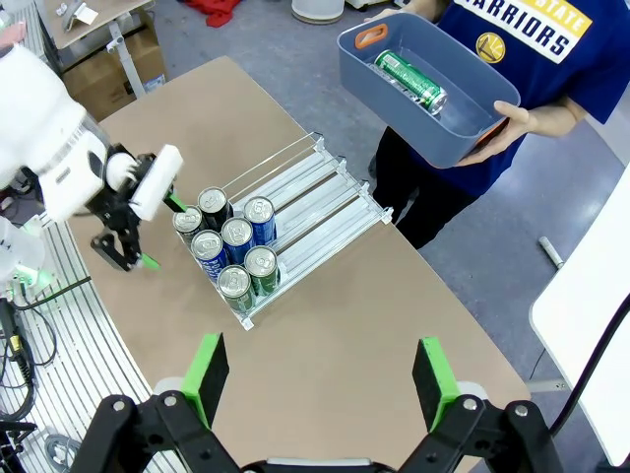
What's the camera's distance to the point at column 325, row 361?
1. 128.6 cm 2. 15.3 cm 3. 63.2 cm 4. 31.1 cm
3.
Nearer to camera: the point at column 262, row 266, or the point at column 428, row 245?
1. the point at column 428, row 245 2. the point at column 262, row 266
2.
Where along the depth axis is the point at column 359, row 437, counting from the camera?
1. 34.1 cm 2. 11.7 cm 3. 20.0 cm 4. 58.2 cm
4.
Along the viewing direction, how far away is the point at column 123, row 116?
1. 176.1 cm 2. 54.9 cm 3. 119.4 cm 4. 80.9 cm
4.
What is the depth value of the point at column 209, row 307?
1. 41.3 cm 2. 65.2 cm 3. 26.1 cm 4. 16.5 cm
2.
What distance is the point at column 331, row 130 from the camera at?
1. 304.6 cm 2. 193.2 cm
2.
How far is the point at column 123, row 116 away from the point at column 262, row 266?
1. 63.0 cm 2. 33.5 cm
1.
